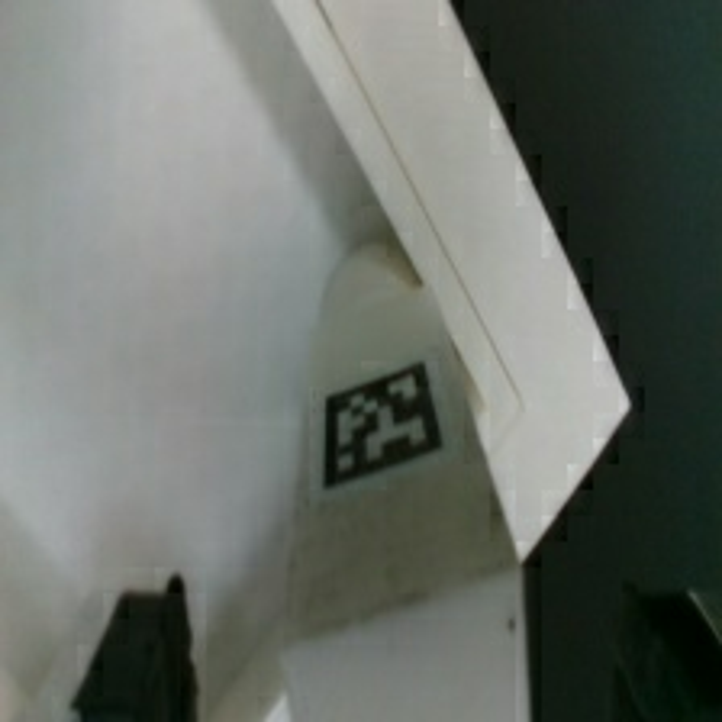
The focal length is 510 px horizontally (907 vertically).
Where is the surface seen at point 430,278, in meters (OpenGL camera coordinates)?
(0.016, 0.011, -0.126)

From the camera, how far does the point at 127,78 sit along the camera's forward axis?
0.451 feet

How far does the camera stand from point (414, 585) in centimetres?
6.7

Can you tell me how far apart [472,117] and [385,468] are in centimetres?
5.8

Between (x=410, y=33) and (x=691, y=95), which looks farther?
(x=691, y=95)

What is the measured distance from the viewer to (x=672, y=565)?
18.2 centimetres

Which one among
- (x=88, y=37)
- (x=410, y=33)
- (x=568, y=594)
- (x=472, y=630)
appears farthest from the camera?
(x=568, y=594)

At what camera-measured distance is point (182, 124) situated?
0.14 meters

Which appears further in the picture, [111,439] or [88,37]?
[111,439]

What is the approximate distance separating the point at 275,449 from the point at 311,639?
0.10 metres

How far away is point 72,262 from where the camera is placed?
0.15 metres

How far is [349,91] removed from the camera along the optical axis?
11.6 cm

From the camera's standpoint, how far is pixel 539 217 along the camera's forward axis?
0.12 metres

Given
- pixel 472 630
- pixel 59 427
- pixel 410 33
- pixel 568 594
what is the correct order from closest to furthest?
pixel 472 630
pixel 410 33
pixel 59 427
pixel 568 594

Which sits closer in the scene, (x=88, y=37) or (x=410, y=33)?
(x=410, y=33)

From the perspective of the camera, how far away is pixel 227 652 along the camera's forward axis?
0.18m

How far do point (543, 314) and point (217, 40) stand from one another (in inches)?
3.73

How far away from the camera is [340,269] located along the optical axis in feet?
0.48

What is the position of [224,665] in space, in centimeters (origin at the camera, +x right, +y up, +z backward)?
(-5.0, -6.1, -17.8)

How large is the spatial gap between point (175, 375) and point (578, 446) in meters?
0.12

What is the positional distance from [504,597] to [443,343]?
0.05 meters

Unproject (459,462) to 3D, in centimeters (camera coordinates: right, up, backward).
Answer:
(1.5, -0.9, -8.0)

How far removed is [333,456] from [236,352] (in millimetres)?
73
